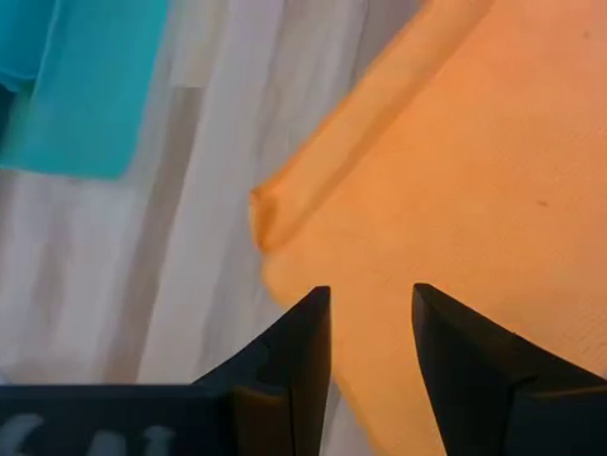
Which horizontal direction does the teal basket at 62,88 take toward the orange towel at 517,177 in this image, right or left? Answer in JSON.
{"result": "right"}
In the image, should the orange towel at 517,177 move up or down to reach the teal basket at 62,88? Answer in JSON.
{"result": "up"}
